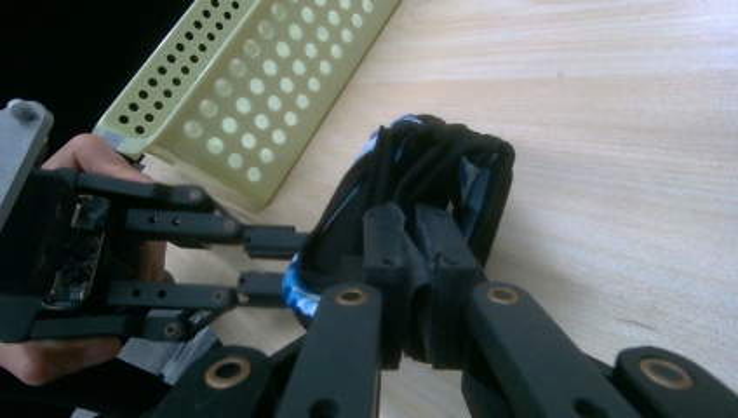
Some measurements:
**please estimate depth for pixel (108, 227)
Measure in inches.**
Roughly 6.4 in from the viewpoint.

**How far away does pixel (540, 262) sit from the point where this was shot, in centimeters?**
That's 13.5 cm.

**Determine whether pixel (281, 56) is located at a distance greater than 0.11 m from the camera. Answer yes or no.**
Yes.

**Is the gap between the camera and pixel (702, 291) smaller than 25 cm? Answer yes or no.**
Yes.

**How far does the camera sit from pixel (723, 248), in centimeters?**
Roughly 10.7 cm from the viewpoint.

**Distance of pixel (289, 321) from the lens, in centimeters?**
Close to 19.2 cm.

